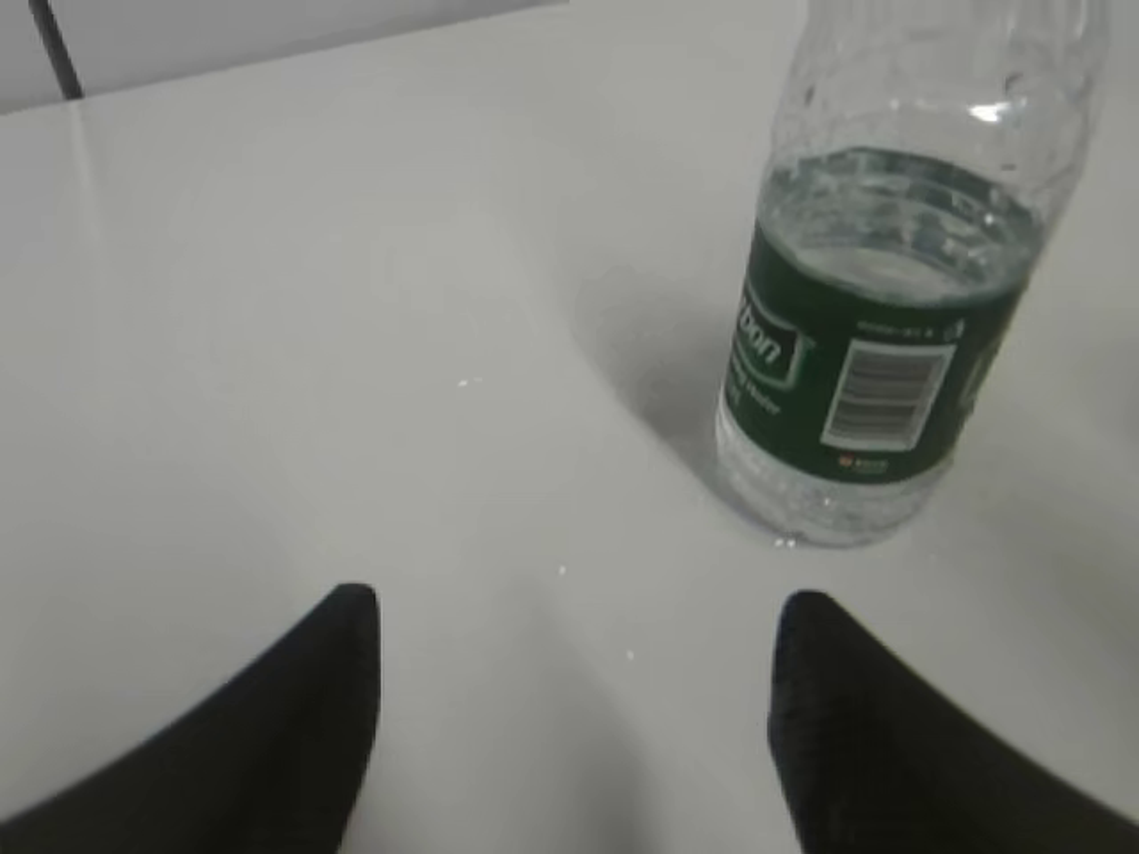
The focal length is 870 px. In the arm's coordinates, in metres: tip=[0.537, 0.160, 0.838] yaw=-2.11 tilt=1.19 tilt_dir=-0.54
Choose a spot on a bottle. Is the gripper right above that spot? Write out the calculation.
Bottle: pixel (931, 137)
Where the gripper would land: (585, 840)
Offset right in the image ≈ 0.067 m
Offset up in the image ≈ 0.089 m
Image right, in the arm's axes = (cos(yaw), sin(yaw)) = (cos(-2.11), sin(-2.11)) = (-0.513, -0.858)
Image up, in the arm's axes = (-sin(yaw), cos(yaw)) = (0.858, -0.513)
Move = offset right · image right + offset up · image up = 0.067 · (-0.513, -0.858) + 0.089 · (0.858, -0.513) = (0.042, -0.103) m
Goal = tip + move = (0.537, 0.160) + (0.042, -0.103) = (0.579, 0.057) m
Distance to move = √(0.042² + (-0.103)²) = 0.111 m
Lined up (within 0.02 m)? 0.111 ≥ 0.02, so no
